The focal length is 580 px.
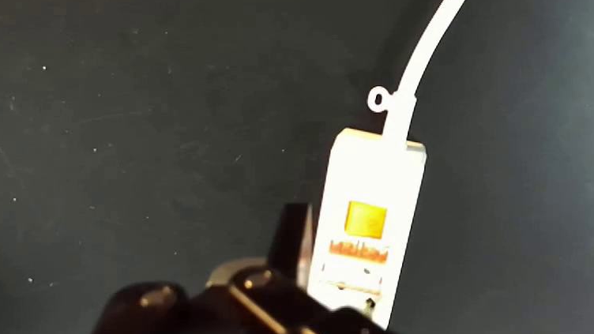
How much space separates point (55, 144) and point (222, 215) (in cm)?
11.3

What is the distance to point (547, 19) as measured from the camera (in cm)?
29.0

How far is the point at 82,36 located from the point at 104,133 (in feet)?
0.19

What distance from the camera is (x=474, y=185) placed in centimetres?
32.9

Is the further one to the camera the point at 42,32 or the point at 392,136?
the point at 42,32

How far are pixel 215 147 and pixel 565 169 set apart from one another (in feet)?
0.68

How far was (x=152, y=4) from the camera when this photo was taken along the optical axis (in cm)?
33.8

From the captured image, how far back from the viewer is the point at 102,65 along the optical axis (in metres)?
0.36

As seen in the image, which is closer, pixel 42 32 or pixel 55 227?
pixel 42 32

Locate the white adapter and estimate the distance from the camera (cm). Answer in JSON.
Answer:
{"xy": [373, 175], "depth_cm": 31.0}

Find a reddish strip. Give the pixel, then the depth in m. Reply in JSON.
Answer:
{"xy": [358, 251], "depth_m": 0.317}

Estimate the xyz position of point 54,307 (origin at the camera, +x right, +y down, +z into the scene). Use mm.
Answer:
(-168, 98, 428)

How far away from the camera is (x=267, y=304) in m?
0.11

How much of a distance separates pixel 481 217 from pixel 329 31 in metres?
0.14

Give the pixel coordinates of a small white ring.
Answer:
(378, 99)

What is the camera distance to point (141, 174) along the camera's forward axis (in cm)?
37.7

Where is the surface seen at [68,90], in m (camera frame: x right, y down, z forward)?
(-0.137, -0.047, 0.368)

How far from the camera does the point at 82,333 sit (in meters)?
0.43

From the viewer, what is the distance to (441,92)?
316 mm

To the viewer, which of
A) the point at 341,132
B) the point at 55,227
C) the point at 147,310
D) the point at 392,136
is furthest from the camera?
the point at 55,227
